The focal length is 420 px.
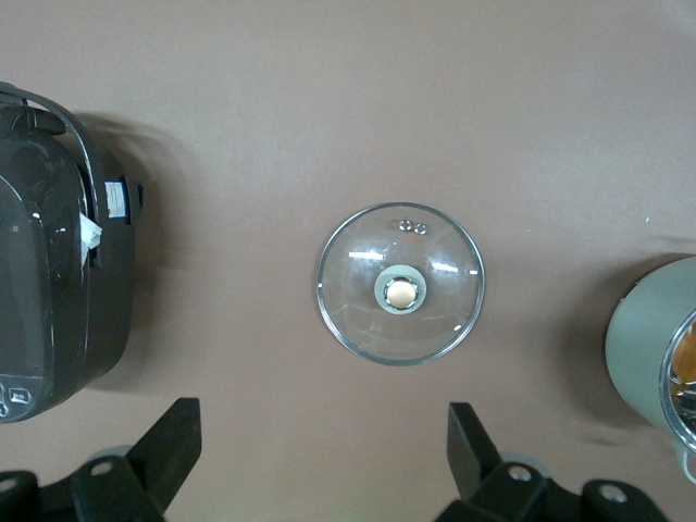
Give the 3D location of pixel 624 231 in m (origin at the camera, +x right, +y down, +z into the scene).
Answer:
(0.381, -0.048, 0.583)

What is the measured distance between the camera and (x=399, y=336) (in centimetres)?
62.4

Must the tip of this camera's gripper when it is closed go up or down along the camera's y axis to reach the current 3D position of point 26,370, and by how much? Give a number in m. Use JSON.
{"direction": "down", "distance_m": 0.054}

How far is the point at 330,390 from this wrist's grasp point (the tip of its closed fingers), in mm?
500

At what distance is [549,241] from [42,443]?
2.815 ft

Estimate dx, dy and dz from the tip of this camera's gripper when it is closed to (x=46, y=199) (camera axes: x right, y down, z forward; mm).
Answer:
(-315, -133, 281)

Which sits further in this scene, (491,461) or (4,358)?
(4,358)

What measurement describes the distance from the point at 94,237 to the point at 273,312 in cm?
25.8

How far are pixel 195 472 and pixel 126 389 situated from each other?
174 millimetres

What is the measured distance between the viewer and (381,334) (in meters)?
0.625

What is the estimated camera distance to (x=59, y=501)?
0.327ft

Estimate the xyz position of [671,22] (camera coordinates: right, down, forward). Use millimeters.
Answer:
(412, -314, 541)

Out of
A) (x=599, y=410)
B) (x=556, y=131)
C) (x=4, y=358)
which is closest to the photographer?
(x=4, y=358)

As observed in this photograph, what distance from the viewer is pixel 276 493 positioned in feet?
2.228

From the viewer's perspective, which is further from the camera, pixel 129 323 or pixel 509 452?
pixel 509 452

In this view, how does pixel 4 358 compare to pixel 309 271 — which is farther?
pixel 309 271

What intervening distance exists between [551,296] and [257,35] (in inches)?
21.68

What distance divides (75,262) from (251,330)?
0.254 metres

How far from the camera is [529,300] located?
1.989 ft

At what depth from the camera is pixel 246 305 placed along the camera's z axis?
2.076ft

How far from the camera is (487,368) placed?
626 millimetres

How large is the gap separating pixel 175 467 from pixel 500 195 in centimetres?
55.1

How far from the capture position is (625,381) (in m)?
0.549

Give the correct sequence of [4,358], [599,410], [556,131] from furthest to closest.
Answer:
[599,410] > [556,131] > [4,358]

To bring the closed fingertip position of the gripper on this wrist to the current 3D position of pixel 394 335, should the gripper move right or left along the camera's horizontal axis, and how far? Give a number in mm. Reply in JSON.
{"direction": "right", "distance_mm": 74}

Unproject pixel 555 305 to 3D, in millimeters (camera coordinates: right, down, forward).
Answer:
(294, 57, 605)

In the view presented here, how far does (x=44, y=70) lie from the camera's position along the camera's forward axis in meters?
0.593
